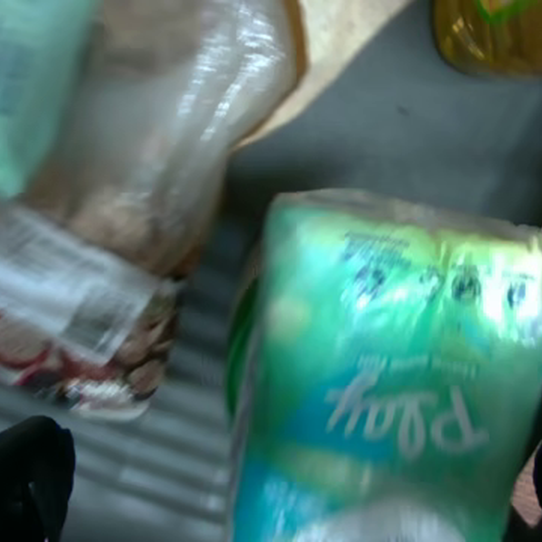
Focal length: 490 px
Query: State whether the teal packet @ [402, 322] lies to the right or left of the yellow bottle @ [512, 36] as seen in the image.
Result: left
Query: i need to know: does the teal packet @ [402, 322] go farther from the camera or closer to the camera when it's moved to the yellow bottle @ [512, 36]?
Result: farther
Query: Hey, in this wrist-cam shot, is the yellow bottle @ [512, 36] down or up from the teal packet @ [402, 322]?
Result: up
